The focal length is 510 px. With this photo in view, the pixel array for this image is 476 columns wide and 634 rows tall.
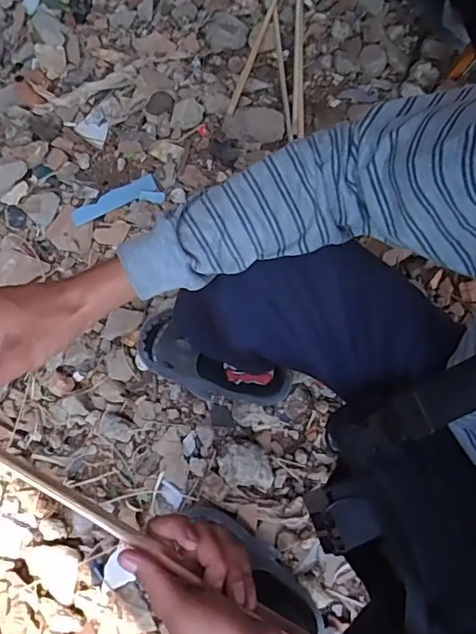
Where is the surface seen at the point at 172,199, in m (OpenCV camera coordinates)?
(-0.147, -0.265, 1.126)

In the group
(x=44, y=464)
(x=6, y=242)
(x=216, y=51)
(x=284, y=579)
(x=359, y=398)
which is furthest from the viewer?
(x=216, y=51)

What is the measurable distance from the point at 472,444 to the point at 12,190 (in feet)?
3.35

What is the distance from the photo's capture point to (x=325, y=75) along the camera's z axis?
123.7 cm

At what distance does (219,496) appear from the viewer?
0.96m

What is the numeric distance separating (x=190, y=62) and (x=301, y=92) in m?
0.29

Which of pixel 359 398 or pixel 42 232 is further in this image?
pixel 42 232

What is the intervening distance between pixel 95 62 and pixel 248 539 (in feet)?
3.71

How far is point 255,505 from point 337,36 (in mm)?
1124

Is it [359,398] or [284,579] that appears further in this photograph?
[284,579]

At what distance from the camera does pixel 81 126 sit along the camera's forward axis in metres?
1.18

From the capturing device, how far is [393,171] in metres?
0.39

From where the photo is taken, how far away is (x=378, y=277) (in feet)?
1.88

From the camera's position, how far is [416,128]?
37.2cm

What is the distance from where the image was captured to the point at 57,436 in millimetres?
1021

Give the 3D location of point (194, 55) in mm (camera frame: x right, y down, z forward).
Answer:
(-107, -649, 1228)

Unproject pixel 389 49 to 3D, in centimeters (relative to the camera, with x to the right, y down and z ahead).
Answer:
(37.4, -66.2, 123.3)

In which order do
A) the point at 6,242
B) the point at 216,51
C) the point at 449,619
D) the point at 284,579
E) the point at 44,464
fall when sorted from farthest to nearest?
the point at 216,51, the point at 6,242, the point at 44,464, the point at 284,579, the point at 449,619

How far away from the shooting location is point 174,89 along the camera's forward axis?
3.943 feet

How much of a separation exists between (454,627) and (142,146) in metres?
1.06

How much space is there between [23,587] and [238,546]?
71.3 centimetres

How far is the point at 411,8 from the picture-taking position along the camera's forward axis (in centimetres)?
128.6

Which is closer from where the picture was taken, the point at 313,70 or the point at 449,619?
the point at 449,619
